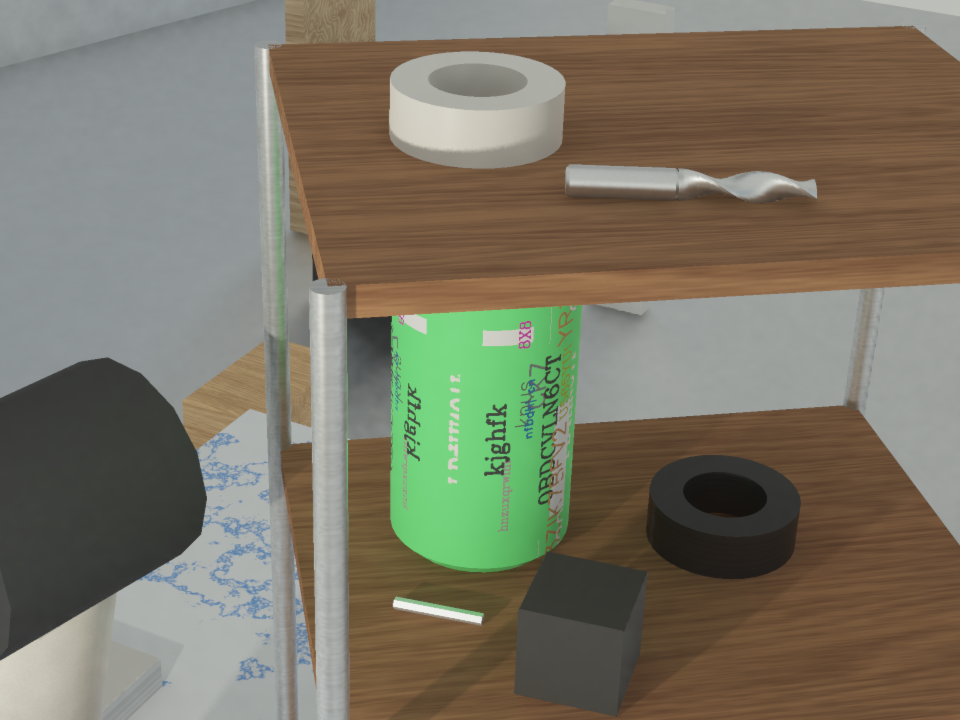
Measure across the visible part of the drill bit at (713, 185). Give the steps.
True size: about 7.5 cm
Opposite edges: (565, 180), (816, 189)
Size in pixels = sqrt((816 - 565)^2 + (189 - 180)^2) = 251 px
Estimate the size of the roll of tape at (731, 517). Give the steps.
True size: about 5.6 cm
Opposite edges: (648, 506), (796, 527)
Size in pixels = sqrt((796 - 648)^2 + (527 - 506)^2) = 149 px
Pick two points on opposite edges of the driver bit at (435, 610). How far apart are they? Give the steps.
True size: about 3.3 cm
Opposite edges: (393, 602), (483, 619)
Size in pixels = sqrt((483 - 393)^2 + (619 - 602)^2) = 92 px
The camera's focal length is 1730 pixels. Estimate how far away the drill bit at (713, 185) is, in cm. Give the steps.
Depth = focal length * true size / size in pixels = 1730 * 7.5 / 251 = 51.7 cm
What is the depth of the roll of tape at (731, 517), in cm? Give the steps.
Depth = focal length * true size / size in pixels = 1730 * 5.6 / 149 = 65.0 cm
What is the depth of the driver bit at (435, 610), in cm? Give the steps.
Depth = focal length * true size / size in pixels = 1730 * 3.3 / 92 = 62.1 cm
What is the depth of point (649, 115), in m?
0.583
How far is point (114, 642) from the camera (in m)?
1.127
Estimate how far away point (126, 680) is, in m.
1.094
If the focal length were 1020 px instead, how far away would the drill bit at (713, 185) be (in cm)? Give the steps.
Depth = focal length * true size / size in pixels = 1020 * 7.5 / 251 = 30.5 cm
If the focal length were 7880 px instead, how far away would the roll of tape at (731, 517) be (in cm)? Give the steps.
Depth = focal length * true size / size in pixels = 7880 * 5.6 / 149 = 296.2 cm
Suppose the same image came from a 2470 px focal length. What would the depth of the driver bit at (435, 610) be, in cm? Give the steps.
Depth = focal length * true size / size in pixels = 2470 * 3.3 / 92 = 88.6 cm
